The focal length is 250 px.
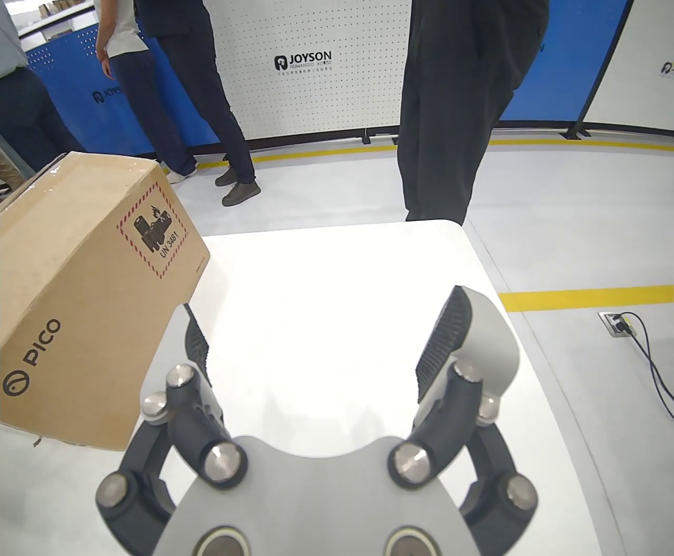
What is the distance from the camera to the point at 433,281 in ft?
1.205

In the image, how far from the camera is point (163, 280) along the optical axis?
0.323 meters

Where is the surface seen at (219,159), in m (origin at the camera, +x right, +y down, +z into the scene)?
(-0.938, -1.026, 2.157)

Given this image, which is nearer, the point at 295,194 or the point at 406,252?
the point at 406,252

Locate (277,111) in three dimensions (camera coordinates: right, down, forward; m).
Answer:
(-0.402, -1.322, 1.959)

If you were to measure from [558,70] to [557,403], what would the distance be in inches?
93.87

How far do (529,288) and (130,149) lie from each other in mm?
3077

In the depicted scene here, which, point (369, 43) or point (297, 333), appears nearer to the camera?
point (297, 333)

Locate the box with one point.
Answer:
[90, 295]

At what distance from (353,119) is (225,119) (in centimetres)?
106.7

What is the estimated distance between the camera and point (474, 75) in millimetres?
484

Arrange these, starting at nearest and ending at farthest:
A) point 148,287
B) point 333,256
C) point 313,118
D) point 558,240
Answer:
1. point 148,287
2. point 333,256
3. point 558,240
4. point 313,118

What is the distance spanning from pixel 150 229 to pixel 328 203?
4.650 feet

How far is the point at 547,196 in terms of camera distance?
153.6cm

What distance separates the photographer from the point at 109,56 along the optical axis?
1.301 metres

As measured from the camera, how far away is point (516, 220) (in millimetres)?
1413

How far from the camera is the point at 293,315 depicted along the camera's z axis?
348 mm

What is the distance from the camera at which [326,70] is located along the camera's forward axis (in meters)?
1.758
